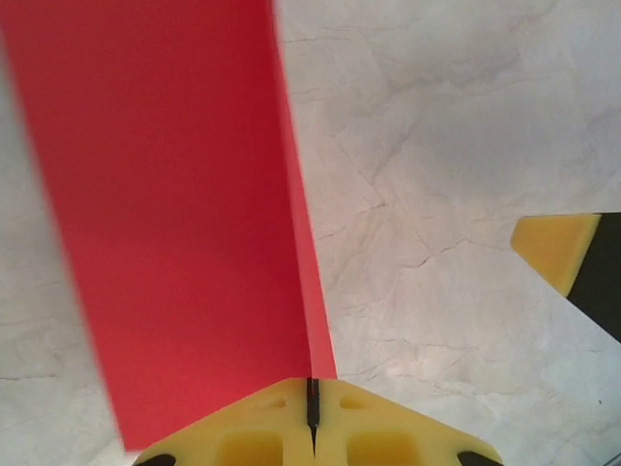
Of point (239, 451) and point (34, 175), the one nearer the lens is point (239, 451).
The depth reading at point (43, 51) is 19.8 centimeters.
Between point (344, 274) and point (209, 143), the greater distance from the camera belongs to point (344, 274).
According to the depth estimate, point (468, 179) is 34.7 centimeters from the camera.
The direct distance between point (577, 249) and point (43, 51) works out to 24.2 centimeters.
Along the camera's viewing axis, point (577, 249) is 17.5 centimeters out.
